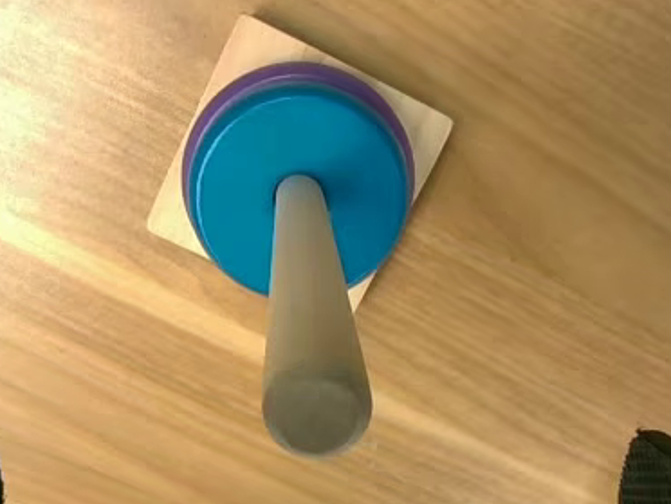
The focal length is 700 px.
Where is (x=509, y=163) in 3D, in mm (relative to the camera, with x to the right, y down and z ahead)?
(67, -34, 271)

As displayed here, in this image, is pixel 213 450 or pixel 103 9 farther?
pixel 213 450

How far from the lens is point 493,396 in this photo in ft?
0.984

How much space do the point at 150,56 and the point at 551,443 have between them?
0.752ft

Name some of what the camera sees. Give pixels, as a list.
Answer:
- upright peg [314,320]

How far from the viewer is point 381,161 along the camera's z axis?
0.215 meters

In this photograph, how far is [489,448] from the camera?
307 mm

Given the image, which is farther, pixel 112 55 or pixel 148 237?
pixel 148 237

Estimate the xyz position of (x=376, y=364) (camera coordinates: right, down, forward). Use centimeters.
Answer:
(1.6, 4.6, 29.2)

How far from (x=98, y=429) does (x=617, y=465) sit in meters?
0.224

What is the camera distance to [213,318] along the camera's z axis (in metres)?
0.281

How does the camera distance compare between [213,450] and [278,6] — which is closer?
[278,6]

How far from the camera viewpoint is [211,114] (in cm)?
21.6

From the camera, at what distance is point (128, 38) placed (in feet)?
0.812

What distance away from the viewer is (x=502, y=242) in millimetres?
280

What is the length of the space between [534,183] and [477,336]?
2.62 inches

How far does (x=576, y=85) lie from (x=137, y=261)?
7.10 inches

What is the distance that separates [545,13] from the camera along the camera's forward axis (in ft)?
0.835
